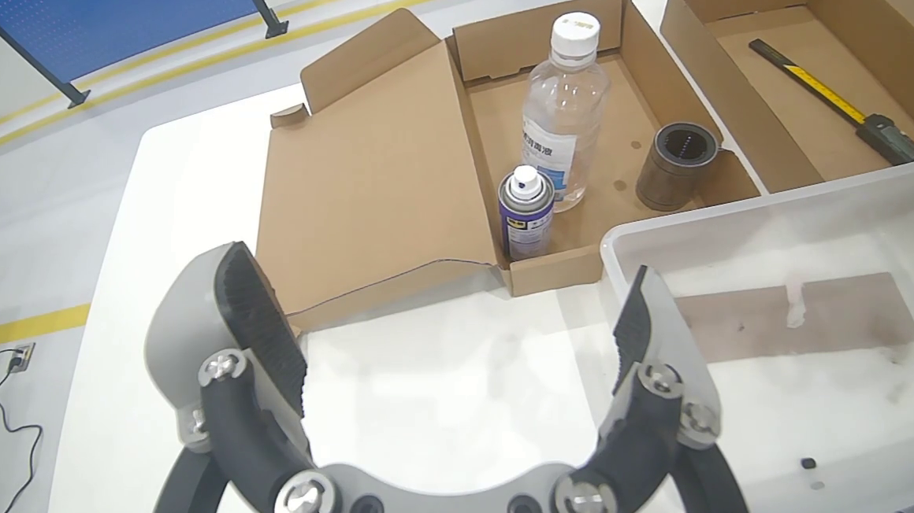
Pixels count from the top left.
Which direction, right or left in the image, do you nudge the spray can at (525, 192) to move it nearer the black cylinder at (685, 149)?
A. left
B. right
B
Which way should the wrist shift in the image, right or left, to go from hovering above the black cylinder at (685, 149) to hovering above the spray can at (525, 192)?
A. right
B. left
B
